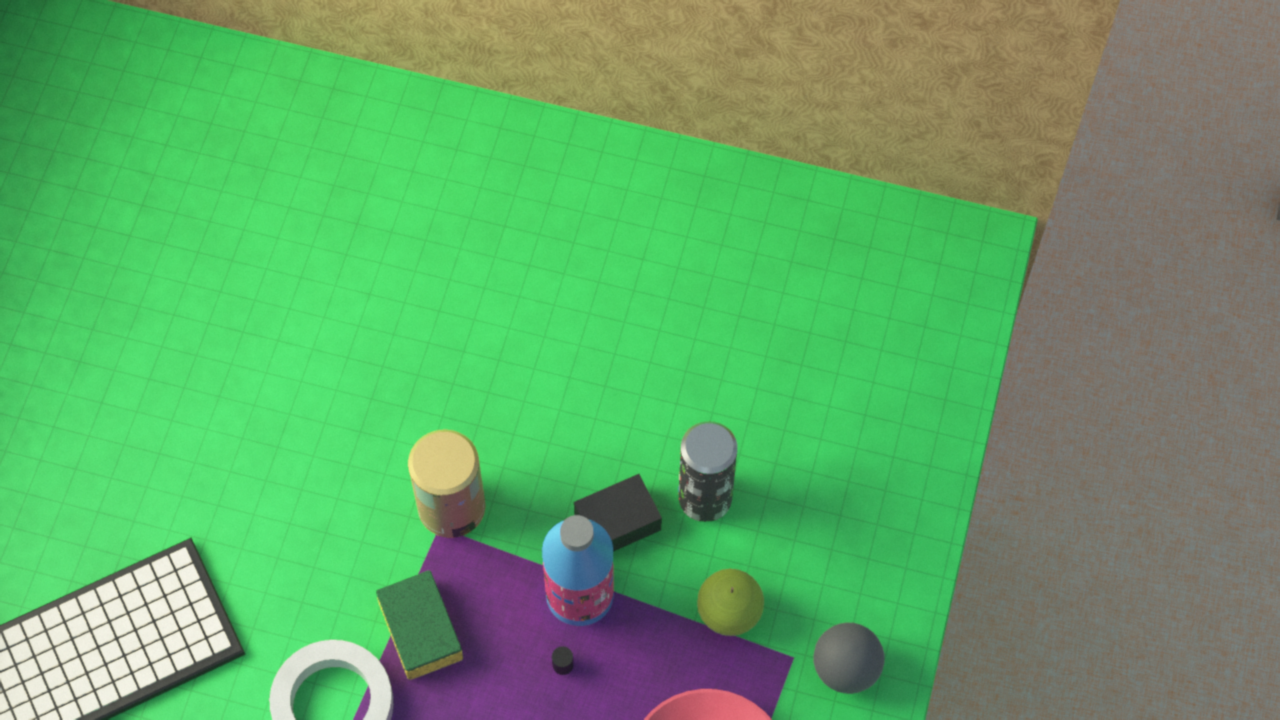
Q1. What's the depth to the can seen at x=447, y=483? (in metres) Reply in plain English.
A1. The distance from the camera to the can seen at x=447, y=483 is 2.29 meters.

Q2. which one is more distant pixel x=940, y=684 or the bottle seen at x=578, y=571
Reply in plain English.
A2. Of pixel x=940, y=684 and the bottle seen at x=578, y=571, the one with the larger depth is pixel x=940, y=684.

Q3. Give me the range from the camera to the ball seen at x=849, y=658. (in metres) Reply in plain English.
A3. The ball seen at x=849, y=658 appears at a camera distance of 2.28 meters.

Q4. What's the camera's distance to pixel x=449, y=619? (in metres) Reply in plain English.
A4. In this image, the depth of pixel x=449, y=619 is roughly 2.33 meters.

Q5. Depth reading at pixel x=50, y=434? (in metres) Reply in plain English.
A5. Relative to the camera, pixel x=50, y=434 sits at a depth of 2.44 meters.

Q6. Quick one: depth of pixel x=191, y=495? (in metres) Reply in plain English.
A6. The estimated depth of pixel x=191, y=495 from the camera is 2.41 meters.

